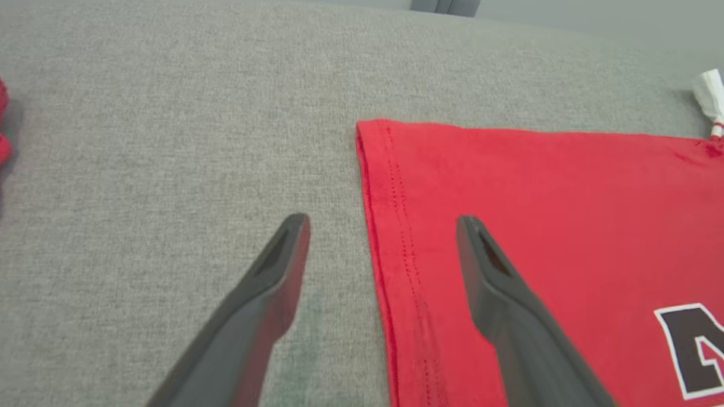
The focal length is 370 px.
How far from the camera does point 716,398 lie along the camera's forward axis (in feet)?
0.549

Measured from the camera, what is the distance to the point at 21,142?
0.603 ft

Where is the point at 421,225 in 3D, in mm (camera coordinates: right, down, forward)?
(30, 11, 188)

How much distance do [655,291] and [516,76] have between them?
0.538 feet

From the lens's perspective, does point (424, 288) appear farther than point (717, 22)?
No

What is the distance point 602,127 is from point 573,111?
0.073 ft

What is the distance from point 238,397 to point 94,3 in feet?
0.985

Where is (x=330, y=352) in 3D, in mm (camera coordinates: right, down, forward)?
(-13, 62, 155)

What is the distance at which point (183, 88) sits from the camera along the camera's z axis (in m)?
0.214

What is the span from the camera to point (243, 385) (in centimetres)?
6.6

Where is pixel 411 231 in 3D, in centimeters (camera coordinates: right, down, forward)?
(2.5, 1.4, 18.5)

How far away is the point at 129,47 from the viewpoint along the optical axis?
0.746ft

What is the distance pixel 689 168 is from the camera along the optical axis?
9.45 inches

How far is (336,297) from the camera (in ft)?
0.544

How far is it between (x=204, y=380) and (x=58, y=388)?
0.123 m

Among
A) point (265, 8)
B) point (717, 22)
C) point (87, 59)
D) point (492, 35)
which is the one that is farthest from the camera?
point (717, 22)

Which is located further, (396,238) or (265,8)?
(265,8)

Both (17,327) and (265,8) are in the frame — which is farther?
(265,8)

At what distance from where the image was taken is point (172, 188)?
7.14 inches

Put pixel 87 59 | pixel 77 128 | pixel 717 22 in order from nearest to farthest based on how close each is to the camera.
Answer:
pixel 77 128 < pixel 87 59 < pixel 717 22

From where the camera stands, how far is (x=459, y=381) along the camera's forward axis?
15.5 centimetres

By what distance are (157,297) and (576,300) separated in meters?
0.195

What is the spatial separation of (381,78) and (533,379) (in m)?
0.211
